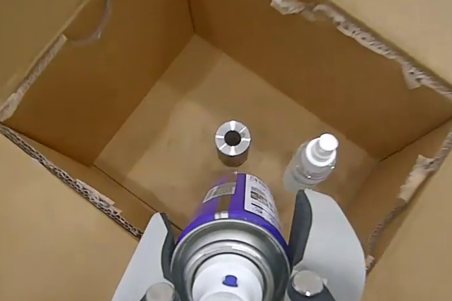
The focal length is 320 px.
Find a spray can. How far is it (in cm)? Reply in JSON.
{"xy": [230, 266], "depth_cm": 9.5}
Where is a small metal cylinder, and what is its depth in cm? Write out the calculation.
Location: (234, 138)
Opposite edges: (215, 143), (250, 143)
Apparent span = 250 - 215 = 35 px
True span ≈ 3.8 cm
Depth = focal length × true span / apparent span = 320 × 3.8 / 35 = 34.7 cm
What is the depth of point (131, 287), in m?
0.095
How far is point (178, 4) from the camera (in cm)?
34.5
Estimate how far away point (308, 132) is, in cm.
40.3
